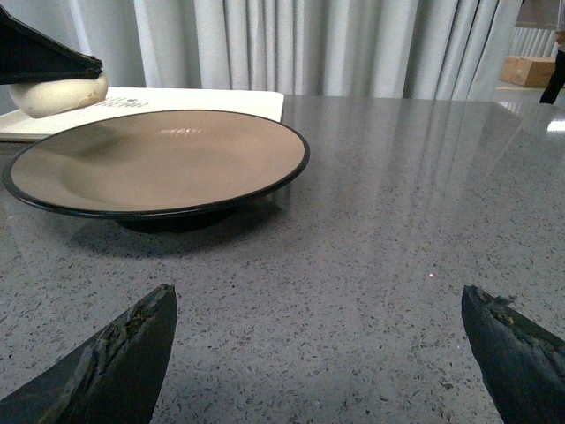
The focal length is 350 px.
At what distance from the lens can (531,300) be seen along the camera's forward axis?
206mm

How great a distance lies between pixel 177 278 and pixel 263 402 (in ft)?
0.319

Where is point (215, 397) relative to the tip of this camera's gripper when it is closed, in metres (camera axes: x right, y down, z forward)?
(-0.037, 0.056, 0.050)

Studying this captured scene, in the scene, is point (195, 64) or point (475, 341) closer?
point (475, 341)

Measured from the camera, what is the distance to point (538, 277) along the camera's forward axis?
0.224 m

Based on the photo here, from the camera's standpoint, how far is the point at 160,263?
230 mm

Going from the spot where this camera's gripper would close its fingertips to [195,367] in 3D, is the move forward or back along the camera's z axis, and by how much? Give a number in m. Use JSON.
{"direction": "forward", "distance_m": 0.063}

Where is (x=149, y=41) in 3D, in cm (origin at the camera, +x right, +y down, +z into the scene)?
(-24.2, -31.7, 63.4)

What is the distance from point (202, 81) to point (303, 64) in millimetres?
202

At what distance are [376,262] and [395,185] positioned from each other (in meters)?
0.129

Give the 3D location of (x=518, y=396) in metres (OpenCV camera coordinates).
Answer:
(0.054, 0.041, 0.079)

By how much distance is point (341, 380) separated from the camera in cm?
15.9

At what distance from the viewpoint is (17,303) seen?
197 millimetres

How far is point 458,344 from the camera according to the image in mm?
177

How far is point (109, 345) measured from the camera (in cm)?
7.2

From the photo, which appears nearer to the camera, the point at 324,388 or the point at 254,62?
the point at 324,388

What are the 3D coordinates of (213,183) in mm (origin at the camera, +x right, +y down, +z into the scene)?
(-57, -27, 291)

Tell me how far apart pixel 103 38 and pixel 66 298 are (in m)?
0.613

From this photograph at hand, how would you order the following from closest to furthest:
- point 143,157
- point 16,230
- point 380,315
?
point 380,315 < point 16,230 < point 143,157

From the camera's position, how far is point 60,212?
193mm

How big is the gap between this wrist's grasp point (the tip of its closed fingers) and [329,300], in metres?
0.108

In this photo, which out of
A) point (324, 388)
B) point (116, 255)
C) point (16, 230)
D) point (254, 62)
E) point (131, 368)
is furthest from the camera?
point (254, 62)

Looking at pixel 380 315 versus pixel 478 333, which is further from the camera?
pixel 380 315

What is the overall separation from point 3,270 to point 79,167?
0.094 meters

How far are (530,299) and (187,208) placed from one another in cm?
20.8

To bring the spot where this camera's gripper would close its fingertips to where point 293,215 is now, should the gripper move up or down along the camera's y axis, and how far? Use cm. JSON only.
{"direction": "up", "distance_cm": 2.4}

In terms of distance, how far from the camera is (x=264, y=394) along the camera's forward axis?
0.153 m
